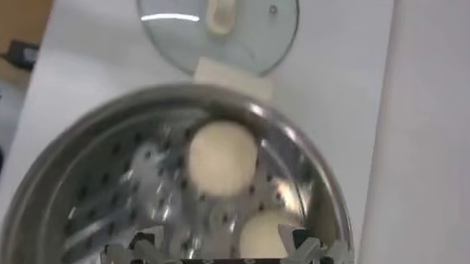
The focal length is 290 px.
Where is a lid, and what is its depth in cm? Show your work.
Pixel: (259, 35)
Edge pixels: (149, 38), (293, 38)
Size in pixels = 293 - 149 = 144 px
Actual size ~ 25.3 cm
Distance from the camera = focal length * actual size / size in pixels = 290 * 25.3 / 144 = 51.0 cm
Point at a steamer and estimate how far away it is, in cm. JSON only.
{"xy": [58, 188], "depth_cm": 27.7}
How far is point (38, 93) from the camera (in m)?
0.435
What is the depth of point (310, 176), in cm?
28.7
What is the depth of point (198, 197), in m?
0.317
